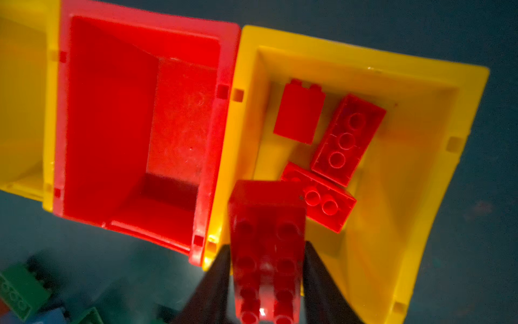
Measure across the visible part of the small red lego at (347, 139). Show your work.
Real size ~ 3.4 cm
Endpoints: (327, 129), (366, 149)
Apparent size = sqrt((366 - 327)**2 + (149 - 129)**2) = 44 px
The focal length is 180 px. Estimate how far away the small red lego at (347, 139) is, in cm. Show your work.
Distance from the camera = focal length * real size / apparent size = 180 * 3.4 / 44 = 13.9 cm
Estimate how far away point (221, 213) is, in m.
0.111
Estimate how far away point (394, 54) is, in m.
0.092
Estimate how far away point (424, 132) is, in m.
0.105
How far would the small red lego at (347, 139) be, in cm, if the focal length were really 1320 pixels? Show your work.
Distance from the camera = focal length * real size / apparent size = 1320 * 3.4 / 44 = 102.0 cm
